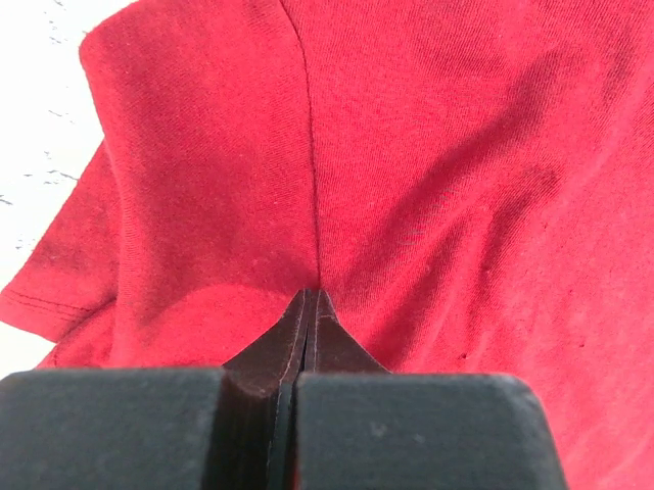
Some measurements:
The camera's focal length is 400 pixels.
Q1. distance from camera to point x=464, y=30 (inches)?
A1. 4.3 in or so.

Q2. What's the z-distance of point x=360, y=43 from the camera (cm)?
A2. 11.0 cm.

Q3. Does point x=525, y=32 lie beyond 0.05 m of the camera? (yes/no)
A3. yes

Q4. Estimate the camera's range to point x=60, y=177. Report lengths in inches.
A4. The depth is 5.1 in.

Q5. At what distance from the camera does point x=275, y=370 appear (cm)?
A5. About 7.7 cm from the camera.

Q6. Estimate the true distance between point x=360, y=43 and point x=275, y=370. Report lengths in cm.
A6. That's roughly 8.9 cm.

